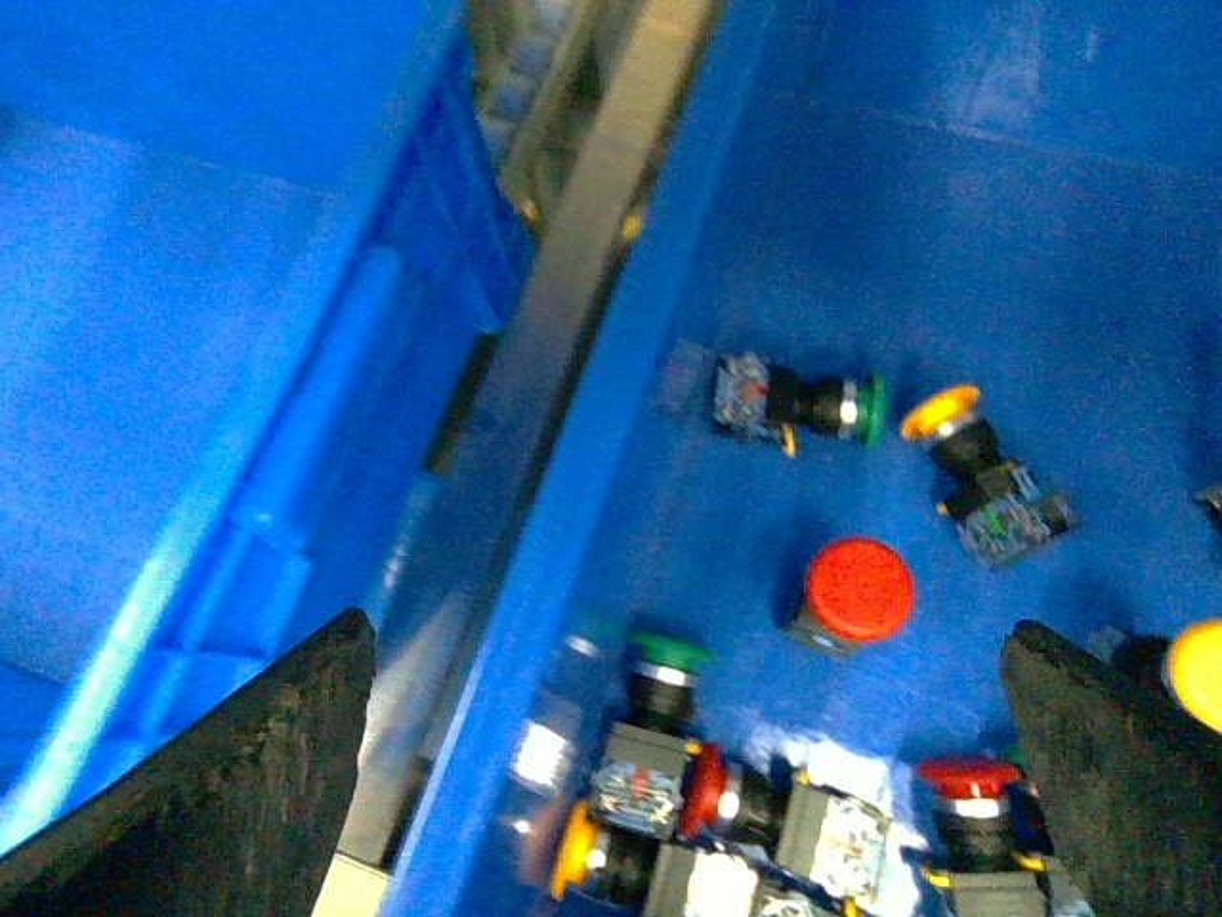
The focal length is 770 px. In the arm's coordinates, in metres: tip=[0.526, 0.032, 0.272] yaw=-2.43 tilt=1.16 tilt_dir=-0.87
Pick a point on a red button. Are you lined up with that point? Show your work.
Red button: at (854, 587)
Going straight down, the gripper lands at: (608, 882)
Error right in the image: about 0.081 m
Error up in the image: about 0.080 m
Image right, in the arm's axes = (cos(yaw), sin(yaw)) = (cos(-2.43), sin(-2.43)) = (-0.757, -0.653)
Image up, in the arm's axes = (-sin(yaw), cos(yaw)) = (0.653, -0.757)
Move = error right * image right + error up * image up = 0.081 * (-0.757, -0.653) + 0.080 * (0.653, -0.757) = (-0.009, -0.113) m
Target = tip + move = (0.526, 0.032) + (-0.009, -0.113) = (0.517, -0.081) m
Distance to move = sqrt((-0.009)^2 + (-0.113)^2) = 0.113 m
Lined up (within 0.02 m)? 0.113 >= 0.02, so no
